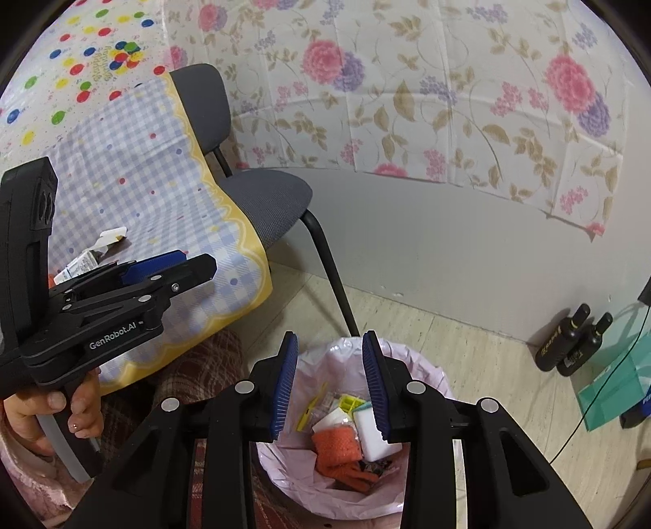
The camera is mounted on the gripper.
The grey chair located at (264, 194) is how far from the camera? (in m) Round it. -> ~0.37m
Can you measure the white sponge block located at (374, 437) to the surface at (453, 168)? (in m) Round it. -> ~0.53m
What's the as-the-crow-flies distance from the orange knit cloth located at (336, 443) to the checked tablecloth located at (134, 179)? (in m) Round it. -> ~0.71m
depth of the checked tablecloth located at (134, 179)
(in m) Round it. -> ~0.43m
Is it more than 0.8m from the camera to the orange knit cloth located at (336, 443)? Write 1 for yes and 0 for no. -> 0
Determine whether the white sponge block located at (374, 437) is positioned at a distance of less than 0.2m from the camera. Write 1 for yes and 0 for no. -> 0
